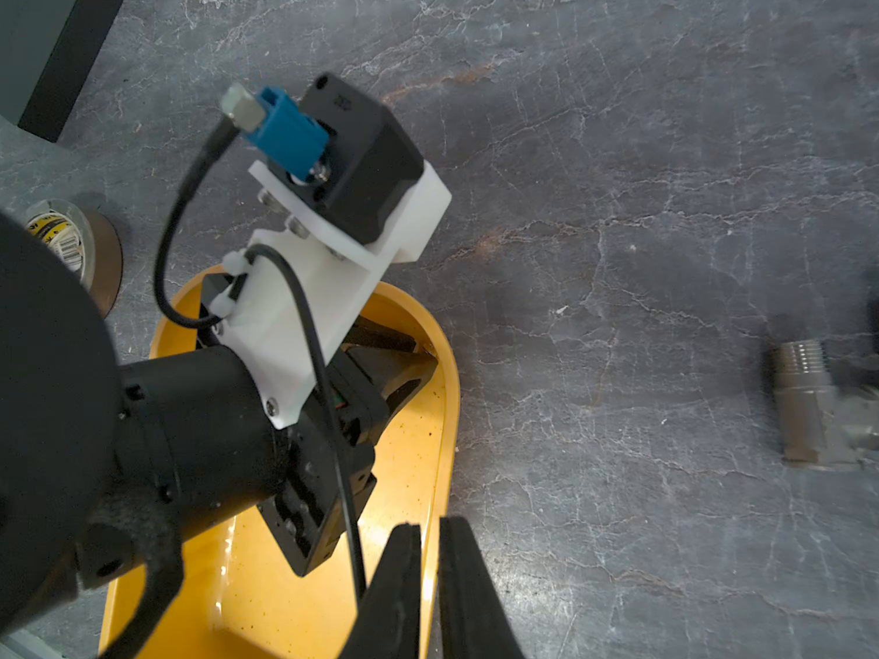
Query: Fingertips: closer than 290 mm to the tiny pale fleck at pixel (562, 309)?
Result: Yes.
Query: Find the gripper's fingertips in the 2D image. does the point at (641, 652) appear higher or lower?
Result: Lower.
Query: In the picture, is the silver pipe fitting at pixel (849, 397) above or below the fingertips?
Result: Above.
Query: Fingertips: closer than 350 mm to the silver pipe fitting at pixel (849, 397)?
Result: Yes.
